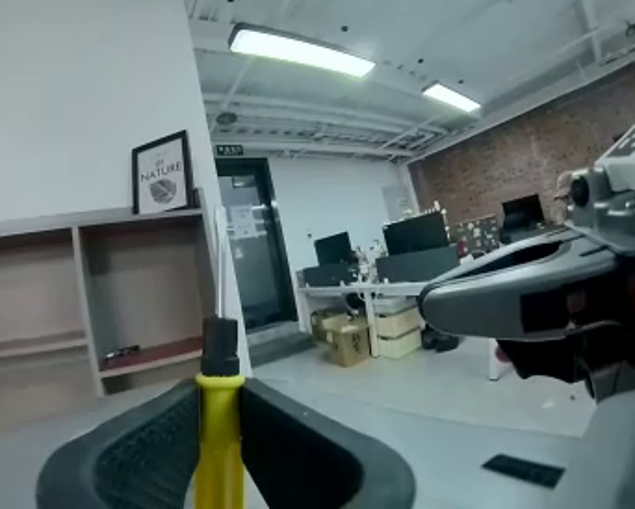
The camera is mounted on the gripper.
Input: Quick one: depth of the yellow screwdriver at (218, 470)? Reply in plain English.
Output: 0.09 m.
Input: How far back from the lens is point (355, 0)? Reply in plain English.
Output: Around 1.94 m.
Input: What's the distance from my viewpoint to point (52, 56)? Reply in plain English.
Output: Approximately 0.43 m.
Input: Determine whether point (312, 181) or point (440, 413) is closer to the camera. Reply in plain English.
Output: Looks like point (440, 413).
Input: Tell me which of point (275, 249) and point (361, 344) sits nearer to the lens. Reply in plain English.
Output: Pretty sure it's point (361, 344).
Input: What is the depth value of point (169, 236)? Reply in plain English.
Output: Somewhere near 0.61 m.
